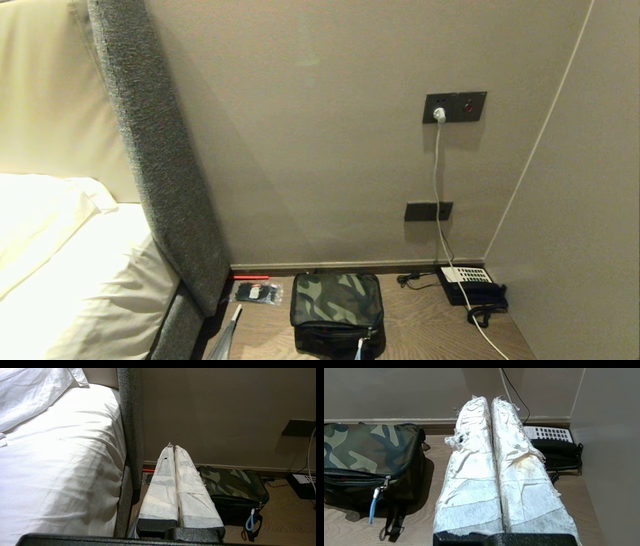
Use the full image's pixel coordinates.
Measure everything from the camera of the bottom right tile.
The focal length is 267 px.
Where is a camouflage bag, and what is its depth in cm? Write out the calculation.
Position in the image: (360, 448)
Edge pixels: (346, 509), (386, 424)
Size in pixels = √((386 - 346)² + (509 - 424)²) = 94 px
Actual size ≈ 28.3 cm
Distance from the camera = focal length · actual size / size in pixels = 267 · 28.3 / 94 = 80.4 cm
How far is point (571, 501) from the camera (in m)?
0.82
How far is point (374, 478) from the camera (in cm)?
71.2
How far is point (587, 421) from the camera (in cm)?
84.1
